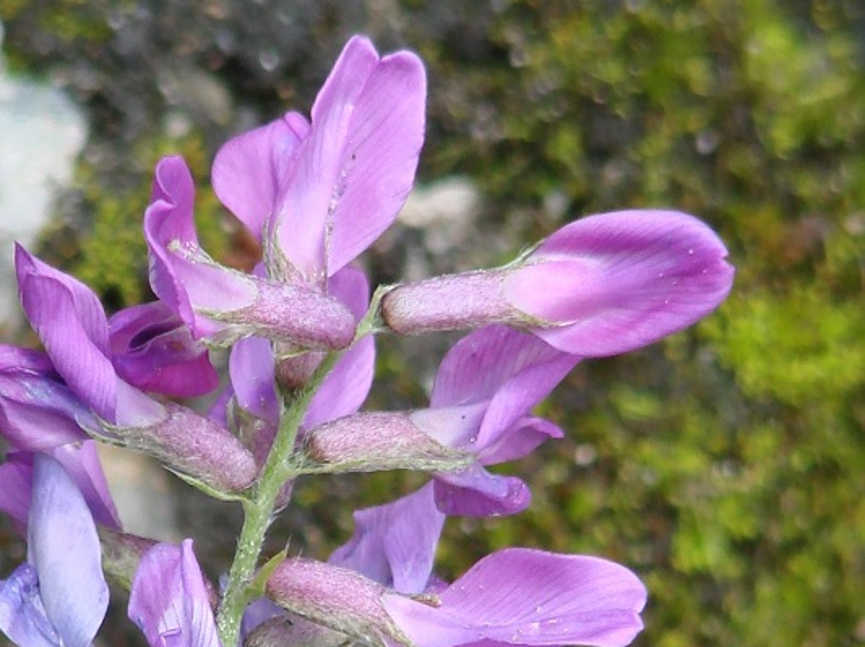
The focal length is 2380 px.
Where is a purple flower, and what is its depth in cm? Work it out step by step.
Pixel: (474, 620)
Opposite edges: (270, 594), (640, 629)
Span in pixels = √((640 - 270)² + (629 - 594)²) = 372 px
Real span ≈ 1.9 cm
Depth = focal length × real span / span in pixels = 2380 × 1.9 / 372 = 12.2 cm
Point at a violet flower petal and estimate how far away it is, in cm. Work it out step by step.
Pixel: (529, 604)
Opposite edges: (390, 613), (643, 594)
Span in pixels = √((643 - 390)² + (613 - 594)²) = 254 px
Real span ≈ 1.3 cm
Depth = focal length × real span / span in pixels = 2380 × 1.3 / 254 = 12.2 cm
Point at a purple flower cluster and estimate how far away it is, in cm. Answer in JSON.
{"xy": [296, 435], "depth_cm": 12.3}
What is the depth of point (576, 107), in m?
0.188
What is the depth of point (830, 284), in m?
0.193
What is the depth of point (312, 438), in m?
0.122
